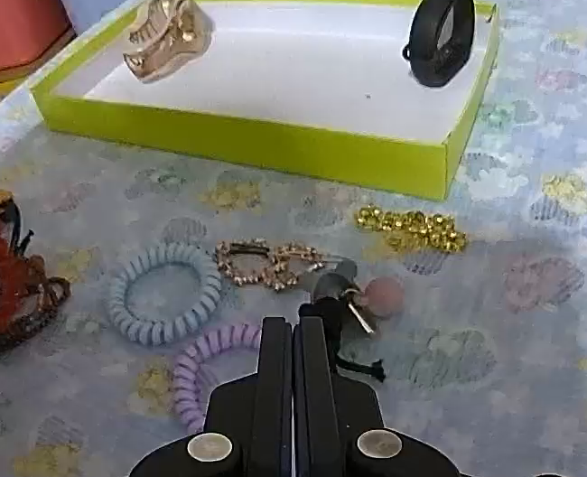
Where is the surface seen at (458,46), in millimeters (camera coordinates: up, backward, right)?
(110, -298, 96)

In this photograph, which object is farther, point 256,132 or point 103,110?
point 103,110

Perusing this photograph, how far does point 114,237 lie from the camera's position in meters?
0.270

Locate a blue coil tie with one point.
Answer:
(163, 292)

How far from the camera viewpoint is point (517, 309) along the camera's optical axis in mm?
202

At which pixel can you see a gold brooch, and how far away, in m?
(280, 263), 0.239 m

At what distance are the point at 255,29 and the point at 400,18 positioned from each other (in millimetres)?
115

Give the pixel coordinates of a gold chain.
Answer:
(410,229)

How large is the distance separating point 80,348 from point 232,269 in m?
0.075

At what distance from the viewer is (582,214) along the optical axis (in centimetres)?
22.6

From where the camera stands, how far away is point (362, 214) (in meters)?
0.251

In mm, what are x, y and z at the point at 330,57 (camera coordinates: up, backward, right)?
(119, -352, 24)

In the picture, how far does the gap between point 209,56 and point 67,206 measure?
6.24 inches

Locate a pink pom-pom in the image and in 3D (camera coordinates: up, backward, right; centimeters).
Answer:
[384, 297], at (-2.4, -21.8, 3.6)

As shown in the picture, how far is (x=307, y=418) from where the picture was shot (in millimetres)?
88

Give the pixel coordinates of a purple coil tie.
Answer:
(209,348)

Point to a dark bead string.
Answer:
(8, 330)

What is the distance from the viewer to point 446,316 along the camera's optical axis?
0.676 ft

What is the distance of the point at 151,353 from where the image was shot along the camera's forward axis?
0.218m

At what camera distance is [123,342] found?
22.4 centimetres

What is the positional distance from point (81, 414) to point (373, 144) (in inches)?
6.57

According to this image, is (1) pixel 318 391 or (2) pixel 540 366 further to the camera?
(2) pixel 540 366

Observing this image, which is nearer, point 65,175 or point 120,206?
point 120,206
